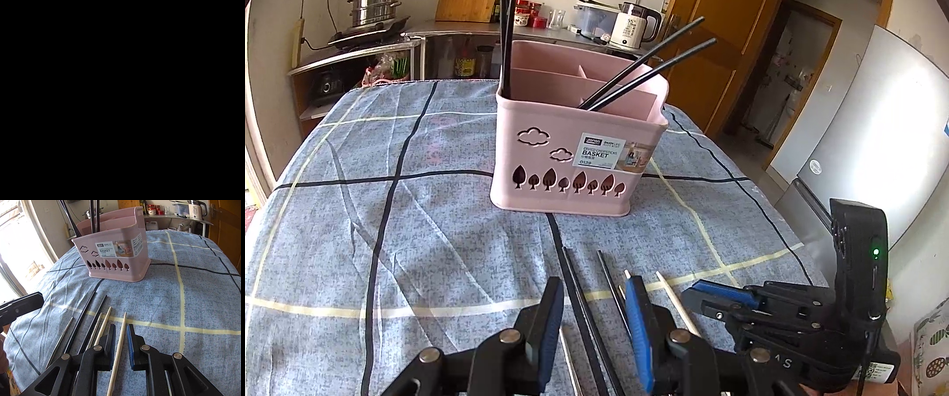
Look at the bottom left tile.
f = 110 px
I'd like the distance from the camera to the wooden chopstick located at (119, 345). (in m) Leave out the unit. 0.127
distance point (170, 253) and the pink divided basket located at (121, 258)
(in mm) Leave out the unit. 158
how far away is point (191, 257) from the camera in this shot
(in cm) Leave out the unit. 21.5
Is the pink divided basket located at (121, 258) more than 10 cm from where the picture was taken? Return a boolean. True
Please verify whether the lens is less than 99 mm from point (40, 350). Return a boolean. False
